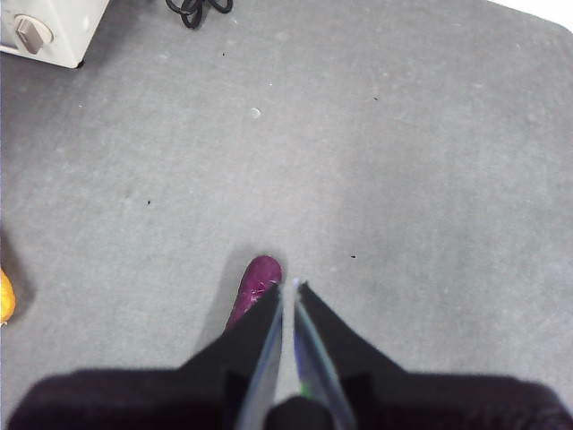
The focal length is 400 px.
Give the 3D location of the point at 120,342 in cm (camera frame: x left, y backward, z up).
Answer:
(17.4, -40.8, -13.0)

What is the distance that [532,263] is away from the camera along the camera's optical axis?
21.41 inches

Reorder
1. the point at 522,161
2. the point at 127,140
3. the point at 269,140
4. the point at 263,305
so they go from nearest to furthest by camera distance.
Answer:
the point at 263,305 → the point at 127,140 → the point at 269,140 → the point at 522,161

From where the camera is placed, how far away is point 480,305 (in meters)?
0.506

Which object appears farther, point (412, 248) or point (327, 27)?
point (327, 27)

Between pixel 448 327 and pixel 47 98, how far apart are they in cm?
55.4

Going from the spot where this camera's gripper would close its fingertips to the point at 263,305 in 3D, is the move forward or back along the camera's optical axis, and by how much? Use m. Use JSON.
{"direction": "back", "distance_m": 0.027}

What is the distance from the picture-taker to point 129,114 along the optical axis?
19.76 inches

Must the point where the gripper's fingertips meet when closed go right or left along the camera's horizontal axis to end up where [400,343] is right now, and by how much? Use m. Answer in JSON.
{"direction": "right", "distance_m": 0.124}

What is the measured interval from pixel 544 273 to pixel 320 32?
0.468 m

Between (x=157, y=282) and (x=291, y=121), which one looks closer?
(x=157, y=282)

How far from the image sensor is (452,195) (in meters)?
0.558

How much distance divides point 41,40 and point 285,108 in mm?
288

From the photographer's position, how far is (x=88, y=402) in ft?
0.168

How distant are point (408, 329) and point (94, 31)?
55.0cm

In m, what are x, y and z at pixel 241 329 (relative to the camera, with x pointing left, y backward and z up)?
(0.012, -0.095, -0.027)

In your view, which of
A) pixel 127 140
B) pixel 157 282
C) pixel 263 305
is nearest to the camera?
pixel 263 305

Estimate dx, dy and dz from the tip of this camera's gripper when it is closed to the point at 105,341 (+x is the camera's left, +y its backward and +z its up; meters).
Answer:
(0.188, -0.272, -0.102)

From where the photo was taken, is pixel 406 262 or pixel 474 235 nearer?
pixel 406 262

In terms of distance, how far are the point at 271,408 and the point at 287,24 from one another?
2.015 ft

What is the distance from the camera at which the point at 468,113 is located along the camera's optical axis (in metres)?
0.619

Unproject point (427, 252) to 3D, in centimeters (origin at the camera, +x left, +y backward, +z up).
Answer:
(-17.2, -51.9, -4.9)

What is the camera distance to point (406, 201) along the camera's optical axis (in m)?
0.541

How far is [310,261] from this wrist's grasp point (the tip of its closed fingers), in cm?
35.0

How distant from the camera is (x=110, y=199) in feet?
1.503

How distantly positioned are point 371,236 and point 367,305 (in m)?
0.086

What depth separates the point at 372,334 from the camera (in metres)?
0.466
